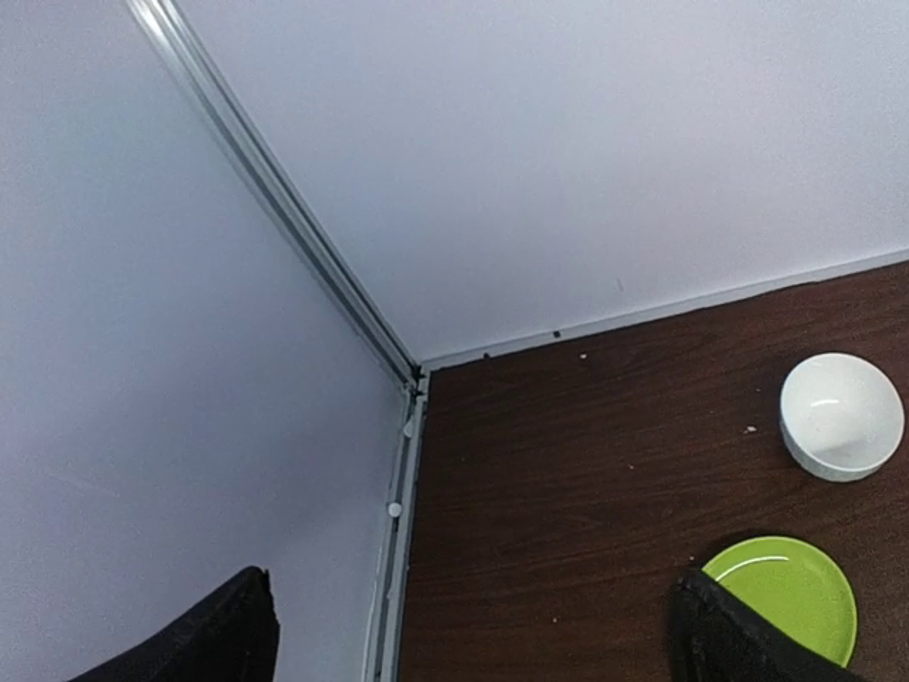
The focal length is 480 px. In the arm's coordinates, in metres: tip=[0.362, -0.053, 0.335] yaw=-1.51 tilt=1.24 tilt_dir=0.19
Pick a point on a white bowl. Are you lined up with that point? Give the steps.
White bowl: pixel (841, 405)
Spot straight below the gripper: below the picture
Gap right in the picture ≈ 0.258 m
Gap up in the picture ≈ 0.192 m
Picture right, in the arm's axes = (cos(yaw), sin(yaw)) = (cos(-1.51), sin(-1.51)) = (0.061, -0.998)
Picture up, in the arm's axes = (-sin(yaw), cos(yaw)) = (0.998, 0.061)
Move = gap right × picture right + gap up × picture up = 0.258 × (0.061, -0.998) + 0.192 × (0.998, 0.061) = (0.207, -0.246) m
Goal = tip + move = (0.362, -0.053) + (0.207, -0.246) = (0.569, -0.299) m
Length of the move = √(0.207² + (-0.246)²) = 0.322 m
Lined up (within 0.02 m)? 0.322 ≥ 0.02, so no
